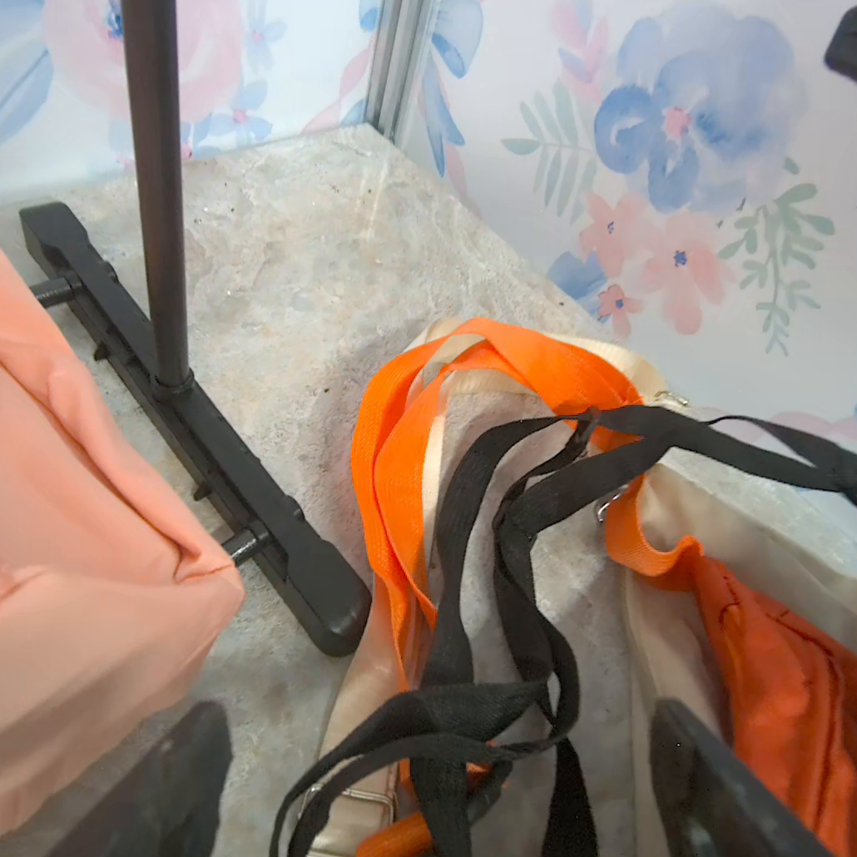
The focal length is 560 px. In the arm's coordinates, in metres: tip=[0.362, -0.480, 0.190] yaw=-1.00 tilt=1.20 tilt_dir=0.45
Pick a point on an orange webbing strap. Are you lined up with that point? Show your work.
Orange webbing strap: at (388, 459)
Spot straight below the gripper: (323, 835)
Gap right in the image ≈ 0.012 m
Gap up in the image ≈ 0.153 m
Image right, in the arm's axes = (cos(yaw), sin(yaw)) = (cos(-1.00), sin(-1.00)) = (0.540, -0.841)
Image up, in the arm's axes = (-sin(yaw), cos(yaw)) = (0.841, 0.540)
Move = gap right * image right + gap up * image up = 0.012 * (0.540, -0.841) + 0.153 * (0.841, 0.540) = (0.135, 0.073) m
Goal = tip + move = (0.362, -0.480) + (0.135, 0.073) = (0.497, -0.407) m
Distance to move = sqrt(0.135^2 + 0.073^2) = 0.153 m
Lined up (within 0.02 m)? 0.153 >= 0.02, so no
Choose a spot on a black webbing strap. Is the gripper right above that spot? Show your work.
Black webbing strap: at (520, 520)
Spot straight below the gripper: (323, 835)
Gap right in the image ≈ 0.093 m
Gap up in the image ≈ 0.140 m
Image right, in the arm's axes = (cos(yaw), sin(yaw)) = (cos(-1.00), sin(-1.00)) = (0.540, -0.841)
Image up, in the arm's axes = (-sin(yaw), cos(yaw)) = (0.841, 0.540)
Move = gap right * image right + gap up * image up = 0.093 * (0.540, -0.841) + 0.140 * (0.841, 0.540) = (0.168, -0.003) m
Goal = tip + move = (0.362, -0.480) + (0.168, -0.003) = (0.530, -0.483) m
Distance to move = sqrt(0.168^2 + (-0.003)^2) = 0.168 m
Lined up (within 0.02 m)? 0.168 >= 0.02, so no
